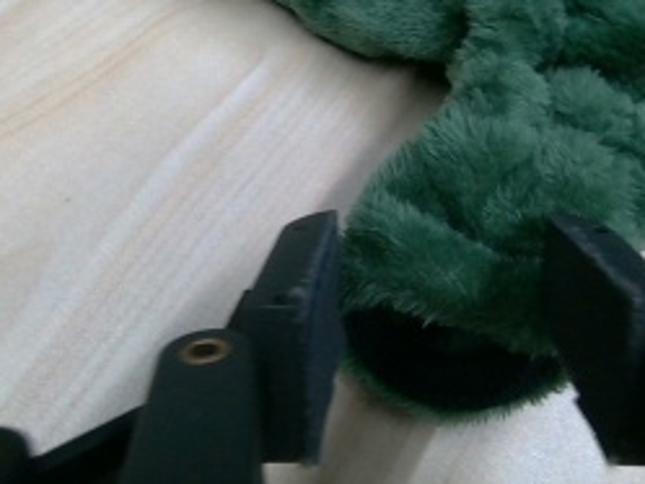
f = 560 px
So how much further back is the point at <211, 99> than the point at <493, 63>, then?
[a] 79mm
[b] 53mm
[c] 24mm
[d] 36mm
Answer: [d]
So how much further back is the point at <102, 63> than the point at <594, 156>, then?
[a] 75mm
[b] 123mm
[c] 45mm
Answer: [c]
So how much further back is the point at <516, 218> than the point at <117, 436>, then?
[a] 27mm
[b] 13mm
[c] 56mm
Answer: [a]
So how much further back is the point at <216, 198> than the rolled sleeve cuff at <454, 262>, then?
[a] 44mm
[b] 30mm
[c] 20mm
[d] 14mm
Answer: [a]
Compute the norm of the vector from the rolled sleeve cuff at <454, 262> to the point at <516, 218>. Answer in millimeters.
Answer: 14mm
